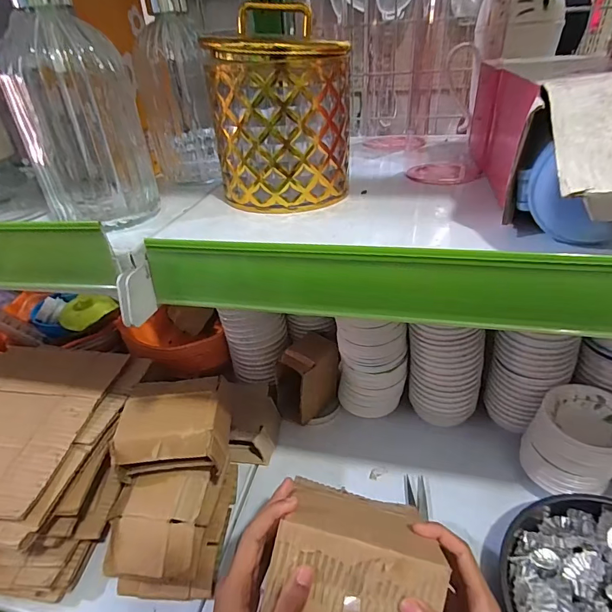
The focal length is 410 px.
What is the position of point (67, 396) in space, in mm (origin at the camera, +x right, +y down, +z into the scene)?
(-261, 99, 451)

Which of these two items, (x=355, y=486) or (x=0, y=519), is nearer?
(x=0, y=519)

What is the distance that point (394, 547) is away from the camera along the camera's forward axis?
12.30 inches

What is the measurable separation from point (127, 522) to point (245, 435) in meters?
0.175

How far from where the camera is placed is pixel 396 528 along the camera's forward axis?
1.143 ft

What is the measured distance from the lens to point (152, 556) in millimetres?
385

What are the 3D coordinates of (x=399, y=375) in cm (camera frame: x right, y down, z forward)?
(12.2, 9.1, 54.3)

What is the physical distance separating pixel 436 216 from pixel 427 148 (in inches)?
7.20

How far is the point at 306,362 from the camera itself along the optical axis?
1.744 feet

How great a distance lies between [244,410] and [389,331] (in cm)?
22.1

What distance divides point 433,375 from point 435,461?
0.121m

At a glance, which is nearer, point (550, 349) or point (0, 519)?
point (0, 519)

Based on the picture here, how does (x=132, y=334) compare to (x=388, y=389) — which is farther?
(x=132, y=334)

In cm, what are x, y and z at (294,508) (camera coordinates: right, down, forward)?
(-0.9, 16.3, 33.4)

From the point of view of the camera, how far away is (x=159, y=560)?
1.262 feet

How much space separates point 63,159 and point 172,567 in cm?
36.7

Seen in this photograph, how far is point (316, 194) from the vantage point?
0.965 ft

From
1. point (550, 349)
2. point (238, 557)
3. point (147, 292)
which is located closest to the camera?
point (147, 292)

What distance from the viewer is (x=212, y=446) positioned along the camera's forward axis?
40.6cm

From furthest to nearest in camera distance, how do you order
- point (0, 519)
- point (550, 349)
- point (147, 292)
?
point (550, 349), point (0, 519), point (147, 292)

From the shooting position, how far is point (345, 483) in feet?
1.667

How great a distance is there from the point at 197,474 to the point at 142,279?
0.830ft

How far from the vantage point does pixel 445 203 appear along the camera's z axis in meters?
0.293
